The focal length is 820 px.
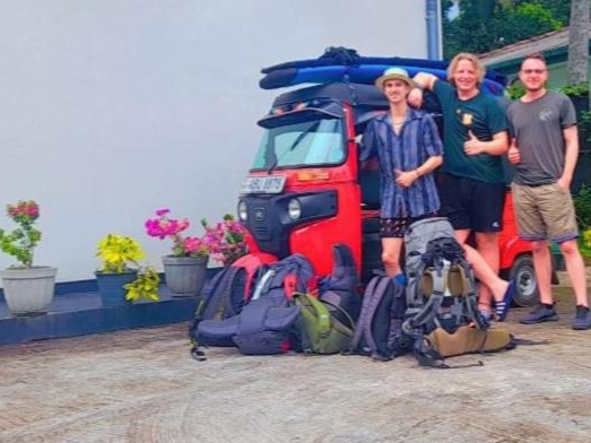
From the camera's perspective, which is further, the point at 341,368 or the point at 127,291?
the point at 127,291

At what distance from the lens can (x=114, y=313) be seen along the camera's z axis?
23.2 ft

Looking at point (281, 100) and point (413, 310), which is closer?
point (413, 310)

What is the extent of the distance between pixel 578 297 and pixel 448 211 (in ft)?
3.77

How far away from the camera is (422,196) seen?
5.73 m

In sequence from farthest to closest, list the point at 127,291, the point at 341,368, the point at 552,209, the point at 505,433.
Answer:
1. the point at 127,291
2. the point at 552,209
3. the point at 341,368
4. the point at 505,433

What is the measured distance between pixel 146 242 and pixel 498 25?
62.2ft

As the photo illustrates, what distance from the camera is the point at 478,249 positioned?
613 centimetres

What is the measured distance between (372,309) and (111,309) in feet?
9.10

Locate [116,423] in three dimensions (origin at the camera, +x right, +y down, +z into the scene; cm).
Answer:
(-90, 101, 413)

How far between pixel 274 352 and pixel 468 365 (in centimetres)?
135

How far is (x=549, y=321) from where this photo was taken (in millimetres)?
6253

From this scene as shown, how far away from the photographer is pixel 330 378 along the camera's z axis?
4.75m

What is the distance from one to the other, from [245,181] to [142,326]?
1601 mm

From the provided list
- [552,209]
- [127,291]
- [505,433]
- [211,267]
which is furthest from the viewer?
[211,267]

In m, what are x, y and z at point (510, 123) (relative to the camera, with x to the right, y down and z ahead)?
(1.61, -0.73, 6.05)

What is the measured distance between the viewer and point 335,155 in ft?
20.1

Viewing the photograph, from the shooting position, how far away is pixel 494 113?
232 inches

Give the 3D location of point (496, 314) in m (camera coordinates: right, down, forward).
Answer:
(1.50, 0.70, 6.05)

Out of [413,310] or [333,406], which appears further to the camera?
[413,310]

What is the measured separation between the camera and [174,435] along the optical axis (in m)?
3.87

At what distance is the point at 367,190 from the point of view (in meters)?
6.38

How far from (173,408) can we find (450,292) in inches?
74.3
